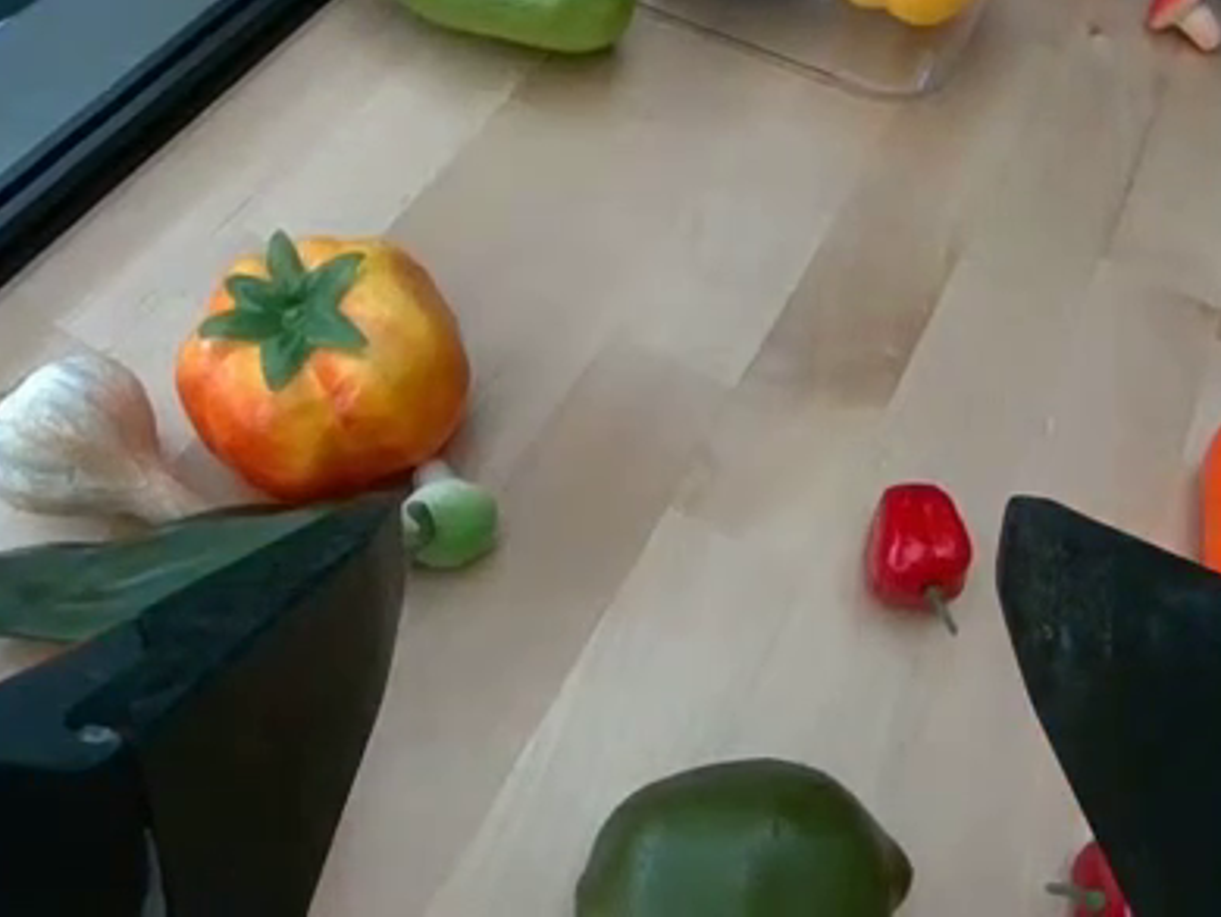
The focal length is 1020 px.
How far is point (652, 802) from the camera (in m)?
0.241
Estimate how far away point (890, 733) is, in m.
0.282
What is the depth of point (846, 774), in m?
0.275
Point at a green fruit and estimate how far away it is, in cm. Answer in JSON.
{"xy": [740, 840], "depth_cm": 22.4}
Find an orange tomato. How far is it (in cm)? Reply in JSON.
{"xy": [320, 373], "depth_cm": 27.0}
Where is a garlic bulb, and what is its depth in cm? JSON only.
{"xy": [70, 461], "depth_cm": 28.1}
